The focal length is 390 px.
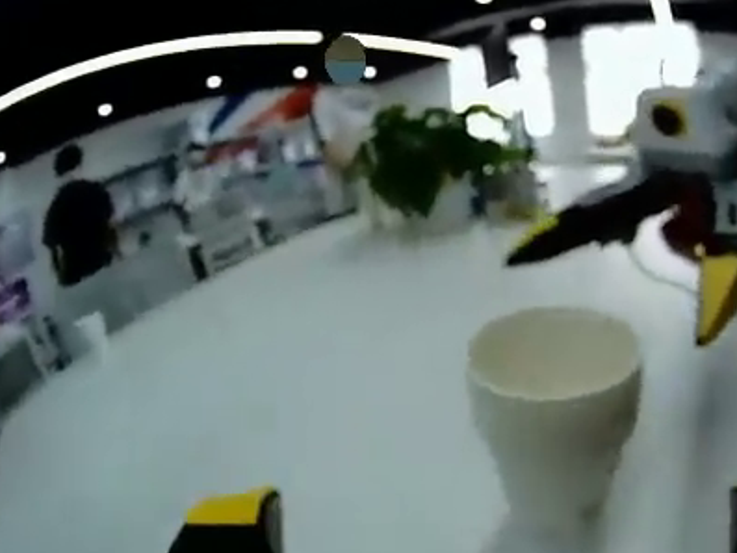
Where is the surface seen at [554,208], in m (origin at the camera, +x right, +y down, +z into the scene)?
(0.432, -0.172, 0.861)

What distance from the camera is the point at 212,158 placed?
487.4 cm

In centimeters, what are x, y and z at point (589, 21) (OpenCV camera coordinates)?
(258.7, -364.1, 396.4)

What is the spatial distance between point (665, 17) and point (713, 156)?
505.4cm

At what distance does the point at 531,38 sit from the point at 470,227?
213.22 inches

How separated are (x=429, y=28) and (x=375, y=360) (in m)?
5.61

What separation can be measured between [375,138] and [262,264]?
0.47m

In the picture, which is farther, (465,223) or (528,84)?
(528,84)

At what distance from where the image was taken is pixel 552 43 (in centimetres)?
447.6

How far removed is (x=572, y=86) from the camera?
4.50 m

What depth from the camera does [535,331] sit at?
16.8 cm

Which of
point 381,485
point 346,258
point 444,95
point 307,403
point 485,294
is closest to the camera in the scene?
point 381,485

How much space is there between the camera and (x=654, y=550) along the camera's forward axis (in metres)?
0.12

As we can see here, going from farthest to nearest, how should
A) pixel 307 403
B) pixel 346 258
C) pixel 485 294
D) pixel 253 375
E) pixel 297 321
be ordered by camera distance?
pixel 346 258, pixel 297 321, pixel 485 294, pixel 253 375, pixel 307 403

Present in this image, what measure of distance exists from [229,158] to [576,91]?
186.90 inches

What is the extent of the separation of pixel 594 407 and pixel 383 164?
0.75m

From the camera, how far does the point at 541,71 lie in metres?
4.74

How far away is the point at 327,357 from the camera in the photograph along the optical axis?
439 millimetres

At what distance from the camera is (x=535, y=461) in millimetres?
132

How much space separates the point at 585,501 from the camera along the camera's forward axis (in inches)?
5.72

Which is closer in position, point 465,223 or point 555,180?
point 465,223

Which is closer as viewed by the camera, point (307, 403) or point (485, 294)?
point (307, 403)

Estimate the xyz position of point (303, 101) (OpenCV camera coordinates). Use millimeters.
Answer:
(-1172, -2695, 5728)
